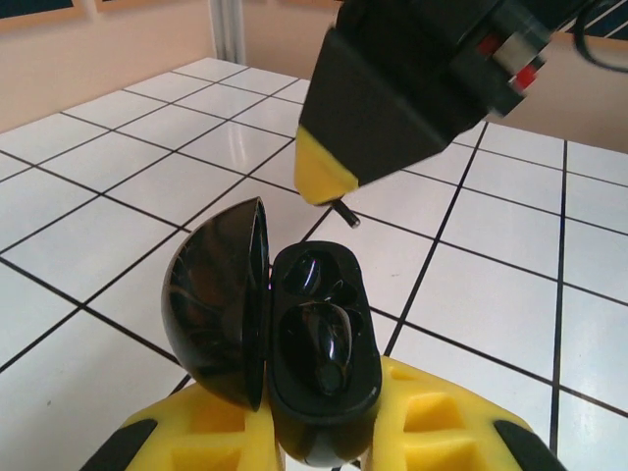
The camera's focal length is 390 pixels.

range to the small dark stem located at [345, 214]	20 centimeters
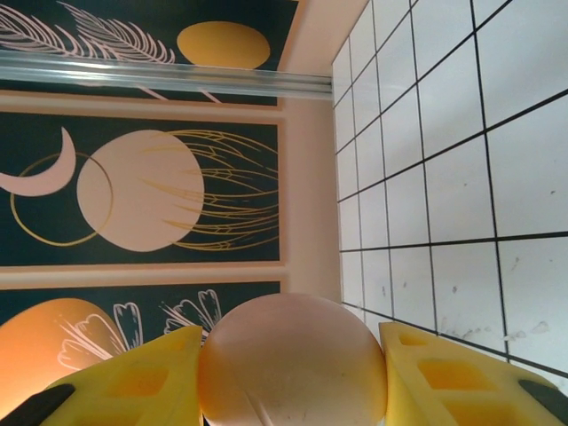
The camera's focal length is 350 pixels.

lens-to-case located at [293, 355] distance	8 centimeters
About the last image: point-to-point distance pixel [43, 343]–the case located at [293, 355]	77 centimeters
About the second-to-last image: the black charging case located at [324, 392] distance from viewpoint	6 centimeters
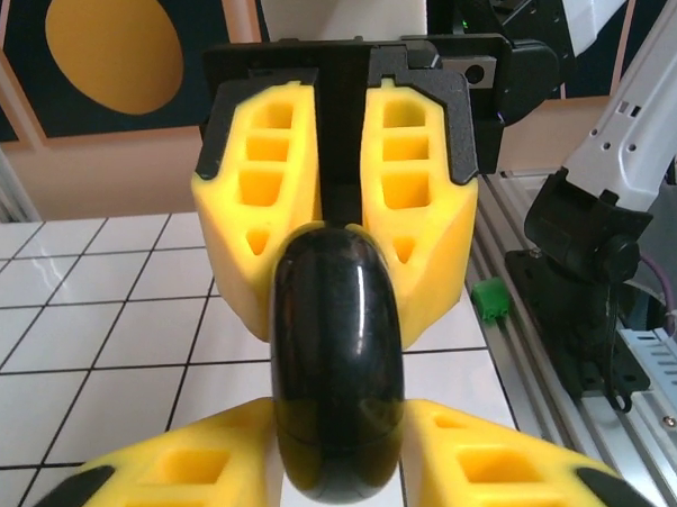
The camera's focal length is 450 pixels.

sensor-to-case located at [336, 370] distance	6 centimeters
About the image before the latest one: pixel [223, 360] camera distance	8 centimeters
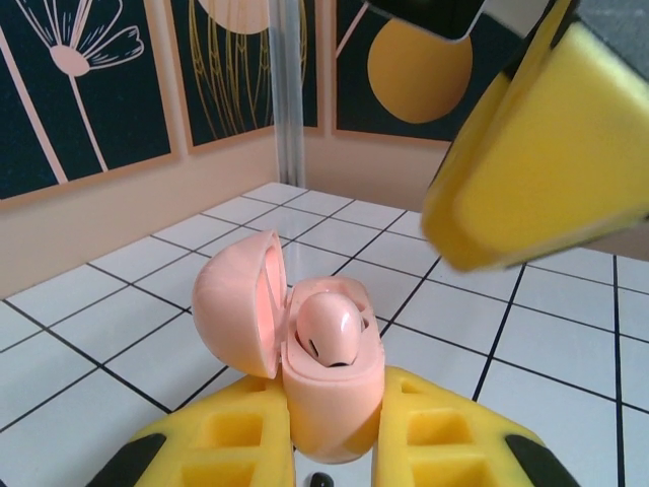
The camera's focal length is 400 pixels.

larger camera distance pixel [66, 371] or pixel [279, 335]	pixel [66, 371]
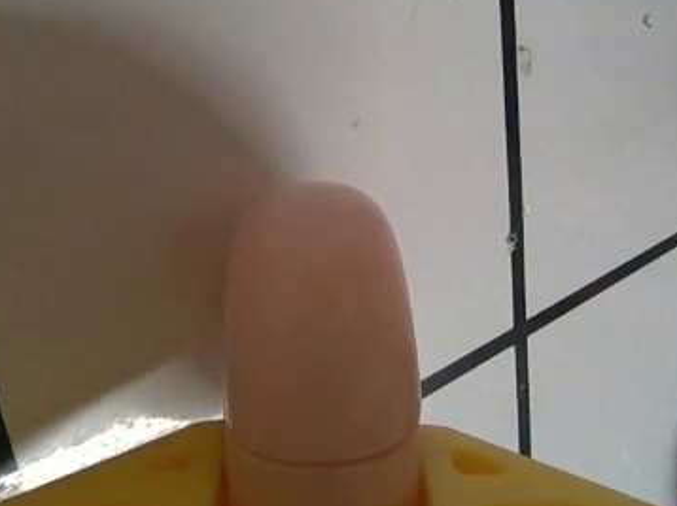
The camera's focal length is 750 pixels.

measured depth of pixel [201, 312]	11 centimeters
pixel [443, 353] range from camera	15 centimeters
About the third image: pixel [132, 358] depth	45 centimeters
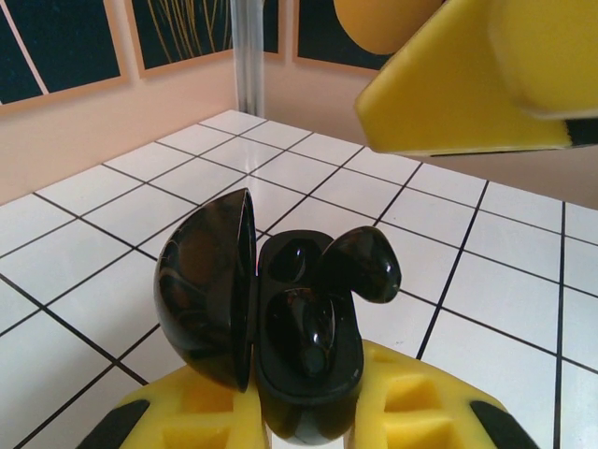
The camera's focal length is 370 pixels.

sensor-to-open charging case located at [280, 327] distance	7 centimeters
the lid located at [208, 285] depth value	6 centimeters
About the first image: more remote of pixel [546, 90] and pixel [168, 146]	pixel [546, 90]
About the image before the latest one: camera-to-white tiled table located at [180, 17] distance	10 centimeters
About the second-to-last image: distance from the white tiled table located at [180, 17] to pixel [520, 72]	7 centimeters
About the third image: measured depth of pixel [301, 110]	11 centimeters
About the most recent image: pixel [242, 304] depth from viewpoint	7 centimeters
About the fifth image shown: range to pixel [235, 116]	10 centimeters
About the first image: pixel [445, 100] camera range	13 centimeters
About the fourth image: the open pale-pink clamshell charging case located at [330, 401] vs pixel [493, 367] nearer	the open pale-pink clamshell charging case located at [330, 401]
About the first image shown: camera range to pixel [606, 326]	27 centimeters
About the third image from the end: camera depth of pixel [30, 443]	30 centimeters
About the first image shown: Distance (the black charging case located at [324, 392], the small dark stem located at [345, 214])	14 centimeters
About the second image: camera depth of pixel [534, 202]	27 centimeters
